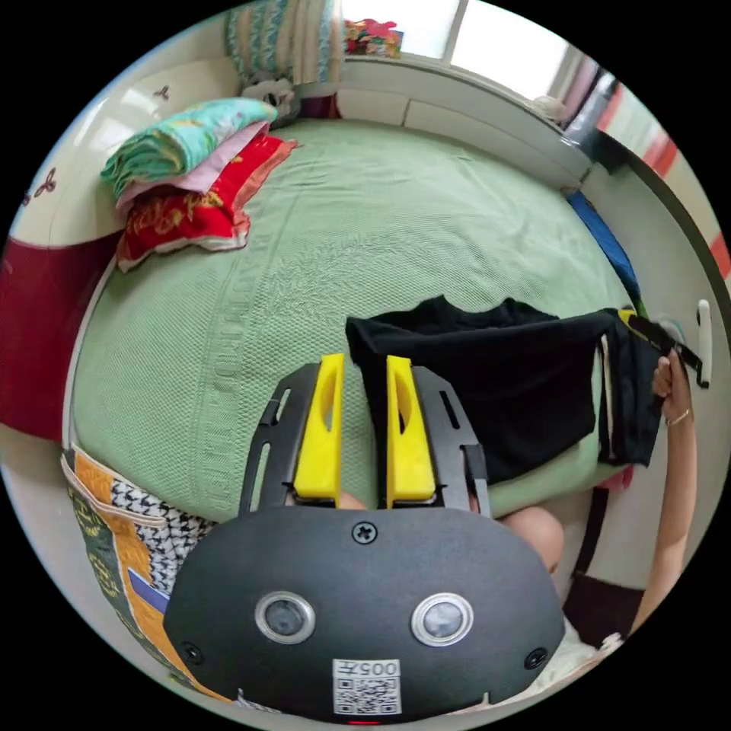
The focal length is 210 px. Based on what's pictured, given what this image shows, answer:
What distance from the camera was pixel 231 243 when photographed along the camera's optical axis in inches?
13.25

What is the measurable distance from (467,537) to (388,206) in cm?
56.4

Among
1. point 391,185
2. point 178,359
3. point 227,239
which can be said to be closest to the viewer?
point 178,359

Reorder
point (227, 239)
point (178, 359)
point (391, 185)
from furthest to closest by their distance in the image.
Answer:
point (391, 185)
point (227, 239)
point (178, 359)

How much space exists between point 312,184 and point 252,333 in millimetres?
448

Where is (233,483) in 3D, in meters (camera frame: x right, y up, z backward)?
(-0.189, -0.154, -0.238)

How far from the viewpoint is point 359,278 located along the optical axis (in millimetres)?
338

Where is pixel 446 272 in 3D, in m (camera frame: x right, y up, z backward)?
(0.146, 0.187, -0.365)

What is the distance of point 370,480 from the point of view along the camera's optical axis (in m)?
0.27

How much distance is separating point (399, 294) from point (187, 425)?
0.39 meters

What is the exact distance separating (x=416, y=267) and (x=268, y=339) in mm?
285

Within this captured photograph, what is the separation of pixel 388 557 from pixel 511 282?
1.714ft

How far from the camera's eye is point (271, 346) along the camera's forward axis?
0.29 meters

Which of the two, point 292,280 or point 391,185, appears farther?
point 391,185

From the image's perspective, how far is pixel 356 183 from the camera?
43.4 cm

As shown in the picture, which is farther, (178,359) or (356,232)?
(356,232)

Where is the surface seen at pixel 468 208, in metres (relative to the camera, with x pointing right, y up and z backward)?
(0.277, 0.457, -0.456)

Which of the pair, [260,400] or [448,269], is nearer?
[260,400]

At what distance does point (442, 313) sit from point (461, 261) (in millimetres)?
156

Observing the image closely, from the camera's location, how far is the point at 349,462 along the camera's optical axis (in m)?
0.28

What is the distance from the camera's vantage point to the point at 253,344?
0.944 feet

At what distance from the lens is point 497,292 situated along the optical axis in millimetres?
371

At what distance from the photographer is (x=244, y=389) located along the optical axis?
10.79 inches
